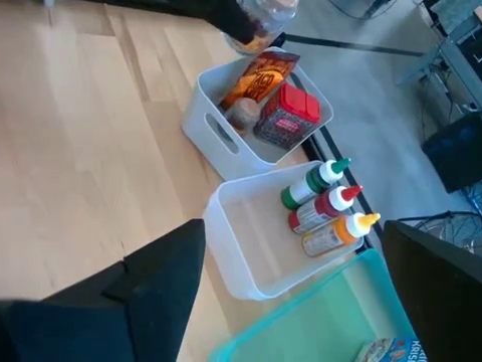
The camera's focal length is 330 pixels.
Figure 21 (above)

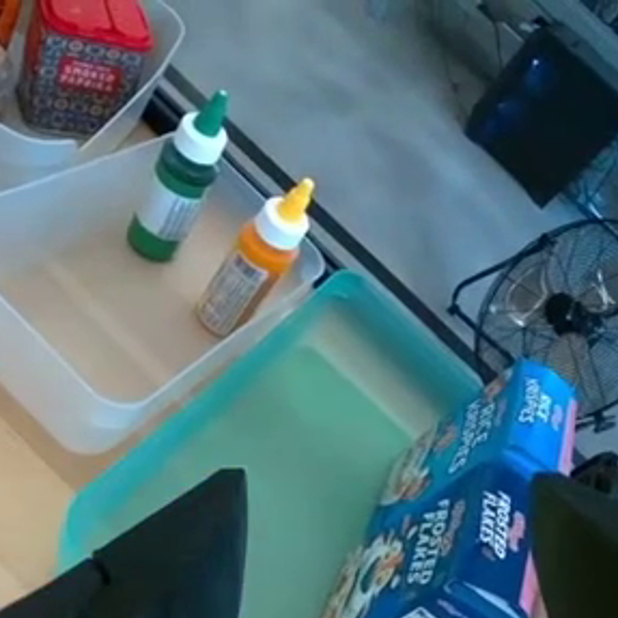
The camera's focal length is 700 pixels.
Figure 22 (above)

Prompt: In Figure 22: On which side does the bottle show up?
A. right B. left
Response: B

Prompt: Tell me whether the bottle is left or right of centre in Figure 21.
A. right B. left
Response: A

